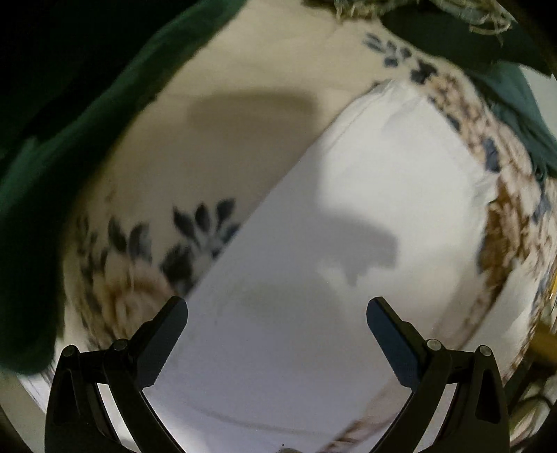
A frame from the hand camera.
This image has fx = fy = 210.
How far does the point at (365, 209) lie from the point of view of this shot (millimetres)? Return JSON.
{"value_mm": 134}

How far into the scene is pixel (275, 125), counting from the camera (millimetres)? Return JSON.
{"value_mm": 129}

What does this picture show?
A blurry close-up shows a plain white item lying on beige floral fabric, with dark green fabric around it and two black gripper fingers at the bottom.

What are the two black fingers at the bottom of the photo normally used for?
They are used to grasp and hold objects.

